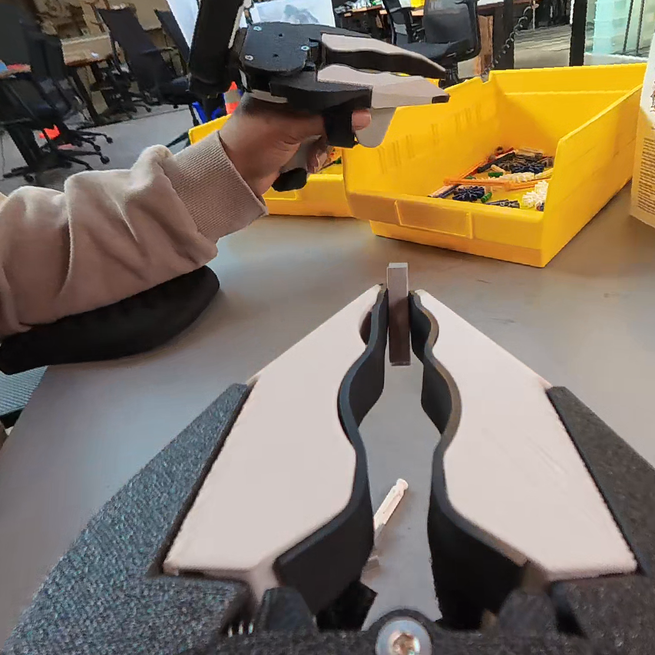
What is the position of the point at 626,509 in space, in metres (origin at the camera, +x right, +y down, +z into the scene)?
(0.045, 0.028, 0.064)

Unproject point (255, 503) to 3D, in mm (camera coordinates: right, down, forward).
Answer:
(-10, 27, 74)

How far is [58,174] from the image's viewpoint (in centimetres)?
449.2

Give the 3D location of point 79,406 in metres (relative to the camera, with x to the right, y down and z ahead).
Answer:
(-0.162, 0.055, 0.356)

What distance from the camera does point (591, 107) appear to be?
0.509m

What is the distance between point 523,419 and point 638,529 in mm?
26

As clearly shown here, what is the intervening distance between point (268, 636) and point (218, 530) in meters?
0.020

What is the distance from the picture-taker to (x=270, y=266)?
19.04 inches

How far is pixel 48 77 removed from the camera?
4316mm

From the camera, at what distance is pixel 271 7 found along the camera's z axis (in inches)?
100.16

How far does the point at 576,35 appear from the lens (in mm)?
2858

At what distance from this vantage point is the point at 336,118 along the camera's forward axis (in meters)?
0.377

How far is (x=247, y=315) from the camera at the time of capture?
16.21 inches

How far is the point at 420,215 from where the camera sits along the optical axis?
41.0 centimetres
